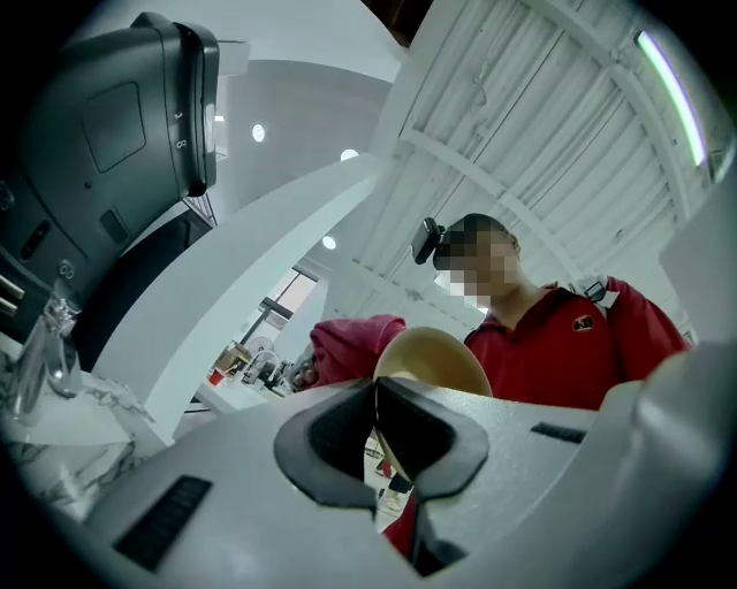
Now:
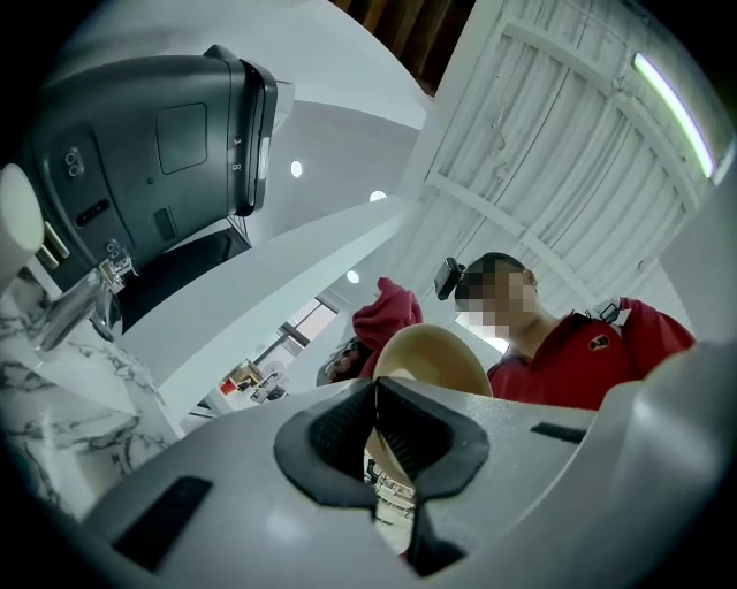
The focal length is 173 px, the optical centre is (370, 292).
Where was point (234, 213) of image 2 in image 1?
[187, 195]
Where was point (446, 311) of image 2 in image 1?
[424, 273]
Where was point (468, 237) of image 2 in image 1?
[446, 195]
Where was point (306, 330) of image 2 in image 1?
[288, 303]
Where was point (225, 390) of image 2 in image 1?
[214, 381]
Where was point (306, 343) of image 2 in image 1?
[290, 315]
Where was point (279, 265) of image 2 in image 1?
[244, 243]
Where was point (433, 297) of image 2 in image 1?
[410, 261]
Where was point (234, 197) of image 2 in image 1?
[184, 177]
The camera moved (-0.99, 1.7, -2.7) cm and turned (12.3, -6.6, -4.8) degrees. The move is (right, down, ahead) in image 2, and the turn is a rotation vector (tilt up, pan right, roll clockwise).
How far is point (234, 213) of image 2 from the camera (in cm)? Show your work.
In image 1: (187, 195)
Lens distortion: too large to triangulate
Depth ≈ 50.6 cm
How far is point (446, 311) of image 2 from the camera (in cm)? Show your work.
In image 1: (424, 273)
Lens distortion: small
Corrected for the turn = (424, 273) rotated by (-12.3, 6.6, 4.8) degrees = (447, 316)
Parallax in y = 316 - 311 = 5 px, too small to triangulate
Depth ≈ 234.4 cm
